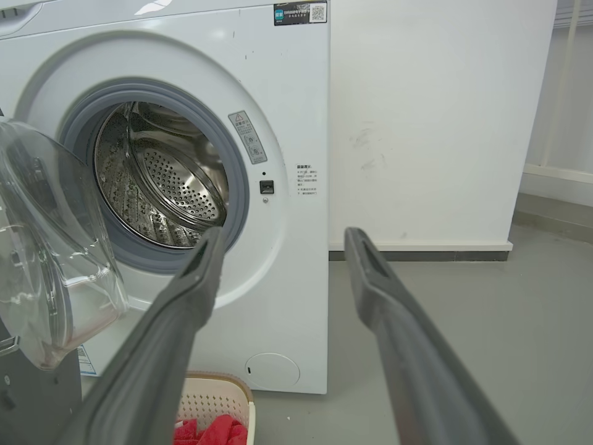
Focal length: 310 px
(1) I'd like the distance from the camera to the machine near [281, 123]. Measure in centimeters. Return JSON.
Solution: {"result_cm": 44.0}
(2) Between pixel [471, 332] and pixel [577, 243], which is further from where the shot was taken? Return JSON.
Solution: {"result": "pixel [577, 243]"}
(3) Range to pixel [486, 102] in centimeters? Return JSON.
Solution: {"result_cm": 96.1}
